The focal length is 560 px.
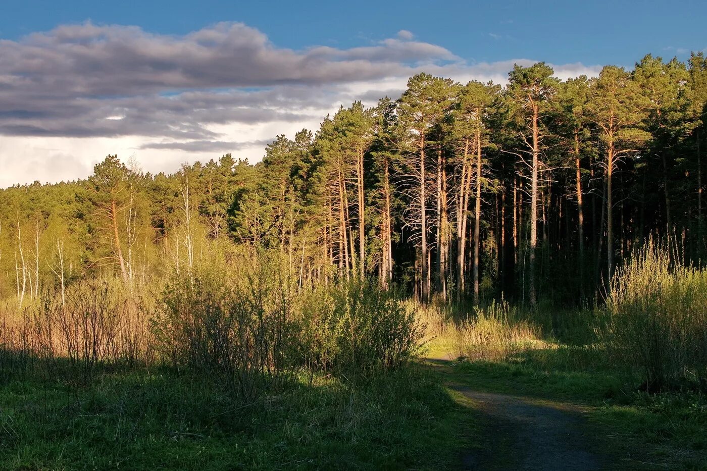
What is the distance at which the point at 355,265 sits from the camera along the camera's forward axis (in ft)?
49.0

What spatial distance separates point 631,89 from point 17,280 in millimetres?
50200

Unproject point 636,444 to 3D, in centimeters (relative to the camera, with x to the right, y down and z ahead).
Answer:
(452, 335, 899)

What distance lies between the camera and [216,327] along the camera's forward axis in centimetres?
888

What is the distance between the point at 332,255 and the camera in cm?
5069

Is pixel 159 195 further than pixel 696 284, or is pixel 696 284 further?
pixel 159 195

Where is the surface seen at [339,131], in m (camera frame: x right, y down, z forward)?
(-1.23, -8.92, 47.91)

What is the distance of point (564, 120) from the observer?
35.7 meters

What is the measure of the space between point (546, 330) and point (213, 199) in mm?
44934

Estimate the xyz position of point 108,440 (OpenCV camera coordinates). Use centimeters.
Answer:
(-303, 254, 694)

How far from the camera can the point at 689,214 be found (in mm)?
35094

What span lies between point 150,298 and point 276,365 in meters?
5.75

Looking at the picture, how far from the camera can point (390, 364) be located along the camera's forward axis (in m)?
12.2

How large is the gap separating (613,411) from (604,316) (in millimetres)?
5708

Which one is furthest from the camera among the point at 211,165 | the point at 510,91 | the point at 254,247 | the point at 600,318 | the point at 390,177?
the point at 211,165

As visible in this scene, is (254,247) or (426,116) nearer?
(254,247)

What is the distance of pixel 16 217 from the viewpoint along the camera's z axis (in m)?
62.8

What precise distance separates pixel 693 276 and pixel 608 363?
326 centimetres

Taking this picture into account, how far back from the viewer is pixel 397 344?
12359mm

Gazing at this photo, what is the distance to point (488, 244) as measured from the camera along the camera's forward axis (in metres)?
47.8

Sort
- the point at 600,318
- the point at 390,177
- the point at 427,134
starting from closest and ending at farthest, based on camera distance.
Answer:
the point at 600,318 → the point at 427,134 → the point at 390,177

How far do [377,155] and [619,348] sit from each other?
31.1 m

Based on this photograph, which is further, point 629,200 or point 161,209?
point 161,209
